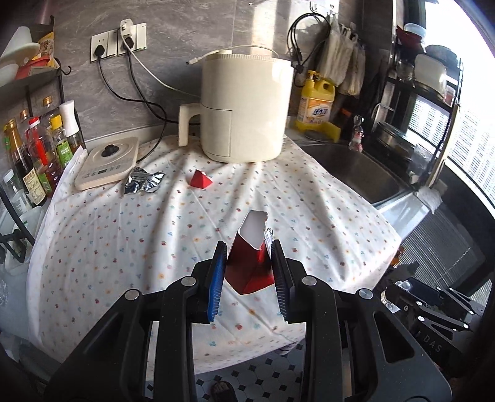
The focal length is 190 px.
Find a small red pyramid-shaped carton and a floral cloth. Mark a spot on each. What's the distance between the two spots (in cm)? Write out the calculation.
Small red pyramid-shaped carton: pixel (200, 180), depth ≈ 35.9 cm
Floral cloth: pixel (102, 243), depth ≈ 24.2 cm
Offset across the image ≈ 18.5 cm
Depth offset = 35.9 - 24.2 = 11.7 cm
Distance = √(offset across the image² + depth offset²) = √(18.5² + 11.7²) = 21.9 cm
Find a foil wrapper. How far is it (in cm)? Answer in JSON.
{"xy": [139, 179], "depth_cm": 33.8}
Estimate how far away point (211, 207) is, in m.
0.333
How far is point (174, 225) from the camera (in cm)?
28.9
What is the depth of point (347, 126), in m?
0.679
